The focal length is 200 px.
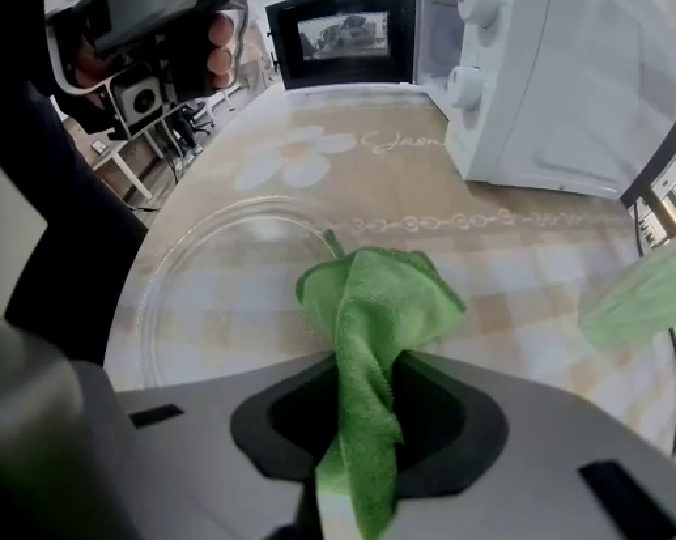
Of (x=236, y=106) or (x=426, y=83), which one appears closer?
(x=426, y=83)

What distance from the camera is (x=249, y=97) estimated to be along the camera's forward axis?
3159 millimetres

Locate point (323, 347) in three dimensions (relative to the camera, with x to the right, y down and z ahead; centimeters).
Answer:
(-1.0, 5.2, 13.2)

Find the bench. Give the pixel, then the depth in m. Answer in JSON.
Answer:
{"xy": [523, 251], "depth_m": 0.132}

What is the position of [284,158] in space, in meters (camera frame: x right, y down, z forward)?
(-0.080, -0.155, 0.254)

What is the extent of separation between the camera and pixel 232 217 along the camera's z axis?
21.1 centimetres

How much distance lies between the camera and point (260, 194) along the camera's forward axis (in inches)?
8.78

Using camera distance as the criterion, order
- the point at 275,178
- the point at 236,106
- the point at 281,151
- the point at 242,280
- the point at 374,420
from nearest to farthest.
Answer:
the point at 374,420 → the point at 242,280 → the point at 275,178 → the point at 281,151 → the point at 236,106

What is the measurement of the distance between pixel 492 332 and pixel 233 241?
0.241 meters

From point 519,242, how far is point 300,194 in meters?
0.231

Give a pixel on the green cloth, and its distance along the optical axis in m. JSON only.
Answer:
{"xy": [379, 296], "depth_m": 0.099}

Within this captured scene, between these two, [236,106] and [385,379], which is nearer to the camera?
[385,379]

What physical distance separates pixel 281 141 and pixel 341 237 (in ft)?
0.763

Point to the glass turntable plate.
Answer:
(211, 277)

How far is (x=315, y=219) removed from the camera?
18.7cm

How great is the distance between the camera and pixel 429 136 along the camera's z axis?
0.771 feet

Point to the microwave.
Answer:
(575, 55)

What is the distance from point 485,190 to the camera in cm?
17.0

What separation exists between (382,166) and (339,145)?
3.26 inches

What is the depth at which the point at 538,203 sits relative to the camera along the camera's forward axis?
0.492 ft

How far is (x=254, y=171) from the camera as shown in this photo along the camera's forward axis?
0.827 feet
